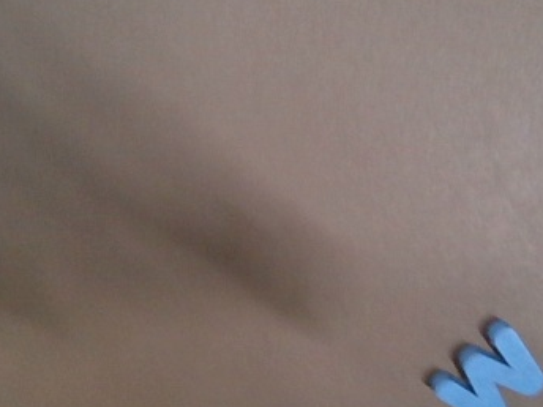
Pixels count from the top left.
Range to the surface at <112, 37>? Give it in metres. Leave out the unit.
0.203
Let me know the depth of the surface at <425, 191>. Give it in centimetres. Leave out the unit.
21.3
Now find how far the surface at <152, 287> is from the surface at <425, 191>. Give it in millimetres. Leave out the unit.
103
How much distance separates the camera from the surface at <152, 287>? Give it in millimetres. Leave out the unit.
223
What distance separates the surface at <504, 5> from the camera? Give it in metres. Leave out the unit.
0.198
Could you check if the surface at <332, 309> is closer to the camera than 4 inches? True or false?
false
